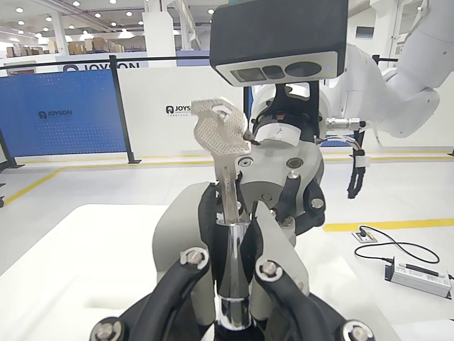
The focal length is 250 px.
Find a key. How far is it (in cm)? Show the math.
Position in the image: (218, 129)
Edge pixels: (216, 98), (235, 223)
Size in the image = sqrt((235 - 216)^2 + (223 - 98)^2) = 126 px
Actual size ≈ 6.1 cm
Depth = focal length * actual size / size in the image = 250 * 6.1 / 126 = 12.1 cm
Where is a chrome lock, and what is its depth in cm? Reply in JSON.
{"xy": [232, 270], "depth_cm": 11.7}
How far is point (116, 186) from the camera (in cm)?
238.7
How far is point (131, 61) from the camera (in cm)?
257.1
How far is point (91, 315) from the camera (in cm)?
29.0
